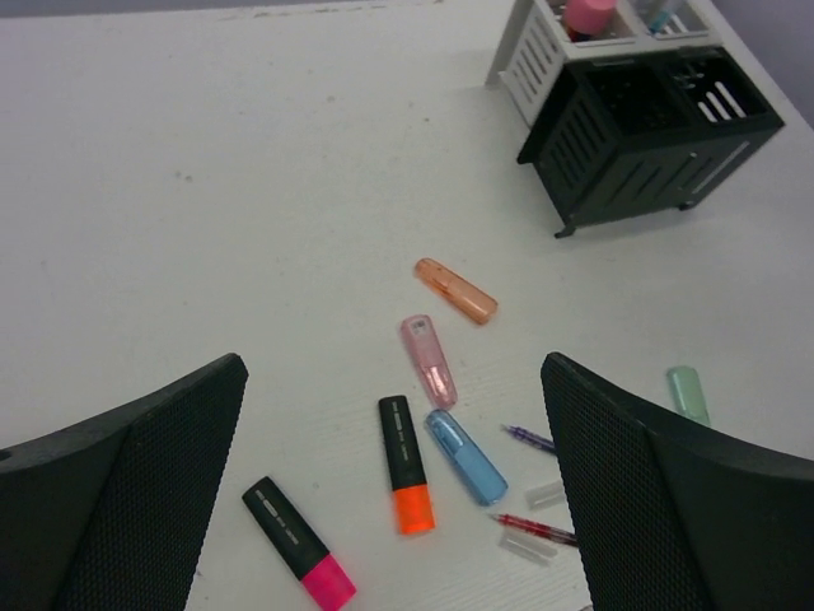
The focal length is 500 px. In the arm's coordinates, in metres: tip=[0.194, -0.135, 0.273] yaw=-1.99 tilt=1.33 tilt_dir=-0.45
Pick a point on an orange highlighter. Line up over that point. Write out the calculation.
Orange highlighter: at (408, 480)
Going straight down, the gripper lands at: (350, 501)
Error right in the image ≈ 0.043 m
Error up in the image ≈ 0.014 m
Image right, in the arm's axes = (cos(yaw), sin(yaw)) = (cos(-1.99), sin(-1.99)) = (-0.407, -0.913)
Image up, in the arm's axes = (-sin(yaw), cos(yaw)) = (0.913, -0.407)
Move = error right × image right + error up × image up = 0.043 × (-0.407, -0.913) + 0.014 × (0.913, -0.407) = (-0.005, -0.045) m
Target = tip + move = (0.194, -0.135) + (-0.005, -0.045) = (0.189, -0.180) m
Length of the move = √((-0.005)² + (-0.045)²) = 0.045 m
Lined up to begin with (within 0.02 m)? 0.045 ≥ 0.02, so no
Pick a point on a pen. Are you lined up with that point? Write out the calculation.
Pen: at (529, 527)
Going straight down, the gripper lands at: (350, 501)
Error right in the image ≈ 0.141 m
Error up in the image ≈ -0.018 m
Image right, in the arm's axes = (cos(yaw), sin(yaw)) = (cos(-1.99), sin(-1.99)) = (-0.407, -0.913)
Image up, in the arm's axes = (-sin(yaw), cos(yaw)) = (0.913, -0.407)
Move = error right × image right + error up × image up = 0.141 × (-0.407, -0.913) + (-0.018) × (0.913, -0.407) = (-0.074, -0.121) m
Target = tip + move = (0.194, -0.135) + (-0.074, -0.121) = (0.120, -0.256) m
Length of the move = √((-0.074)² + (-0.121)²) = 0.142 m
Lined up (within 0.02 m)? 0.142 ≥ 0.02, so no
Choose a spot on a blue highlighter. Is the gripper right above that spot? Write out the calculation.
Blue highlighter: at (478, 474)
Going straight down, the gripper lands at: (350, 501)
Error right in the image ≈ 0.098 m
Error up in the image ≈ 0.020 m
Image right, in the arm's axes = (cos(yaw), sin(yaw)) = (cos(-1.99), sin(-1.99)) = (-0.407, -0.913)
Image up, in the arm's axes = (-sin(yaw), cos(yaw)) = (0.913, -0.407)
Move = error right × image right + error up × image up = 0.098 × (-0.407, -0.913) + 0.020 × (0.913, -0.407) = (-0.022, -0.098) m
Target = tip + move = (0.194, -0.135) + (-0.022, -0.098) = (0.172, -0.233) m
Length of the move = √((-0.022)² + (-0.098)²) = 0.100 m
Lined up (within 0.02 m)? 0.100 ≥ 0.02, so no
